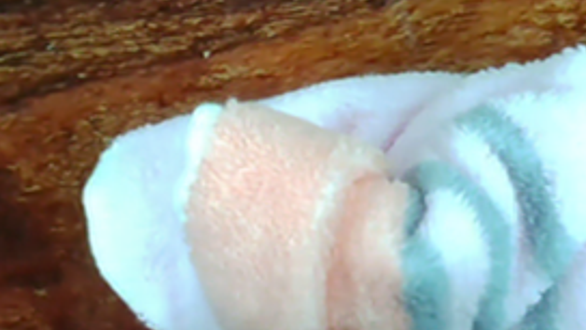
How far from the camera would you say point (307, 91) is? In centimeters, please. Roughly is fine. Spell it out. twenty-eight centimetres
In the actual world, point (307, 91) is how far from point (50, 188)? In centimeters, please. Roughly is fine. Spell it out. eight centimetres
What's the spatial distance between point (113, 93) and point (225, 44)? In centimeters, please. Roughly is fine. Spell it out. four centimetres
